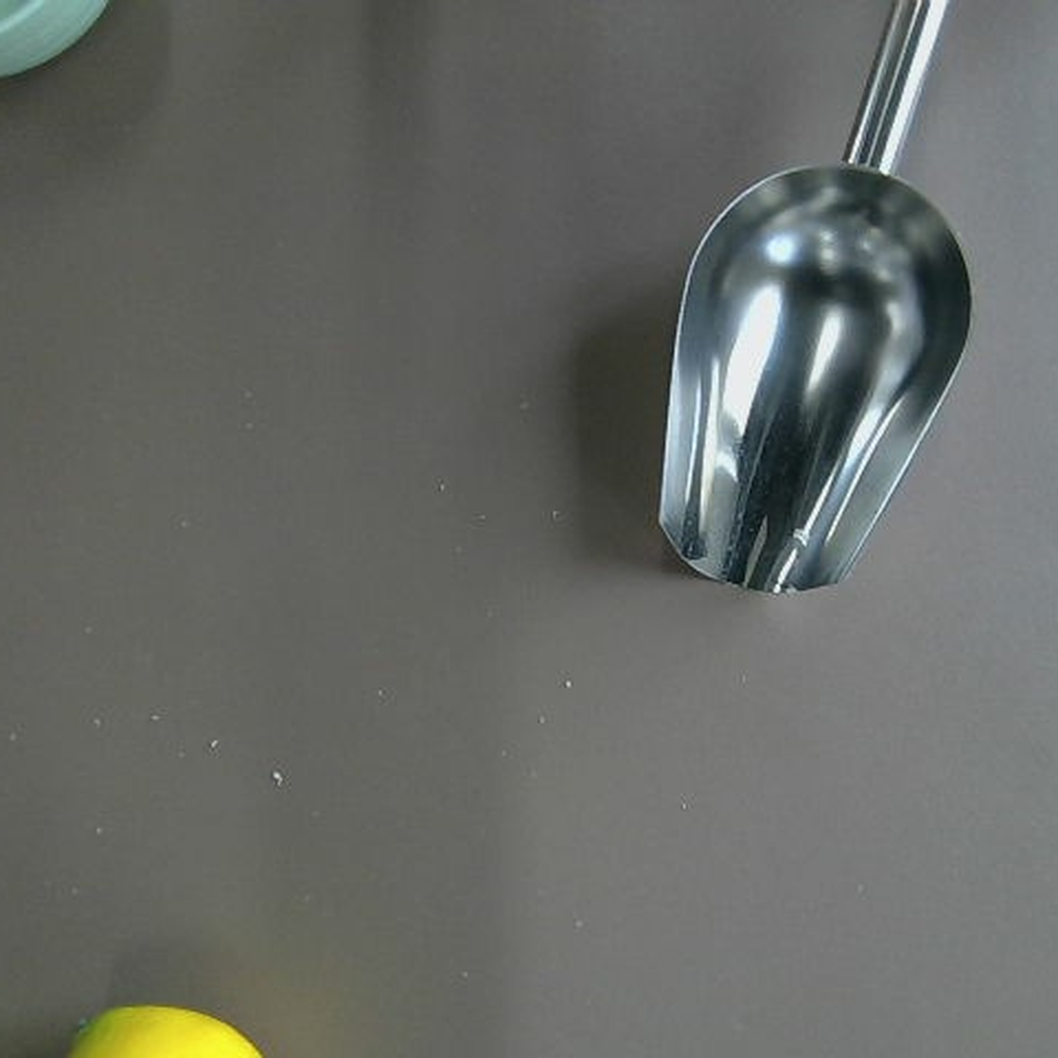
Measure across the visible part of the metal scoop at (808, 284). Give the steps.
Physical span: about 9.3 cm
Endpoints: (696, 256), (965, 323)
Span in pixels = sqrt((965 - 696)^2 + (323 - 256)^2) = 277 px
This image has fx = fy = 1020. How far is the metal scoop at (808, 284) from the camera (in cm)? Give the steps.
Depth = focal length * physical span / span in pixels = 1020 * 9.3 / 277 = 34.2 cm
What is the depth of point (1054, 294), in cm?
38.2
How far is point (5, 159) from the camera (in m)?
0.396
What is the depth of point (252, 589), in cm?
38.3
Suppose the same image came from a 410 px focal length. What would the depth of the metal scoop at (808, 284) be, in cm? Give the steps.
Depth = focal length * physical span / span in pixels = 410 * 9.3 / 277 = 13.8 cm
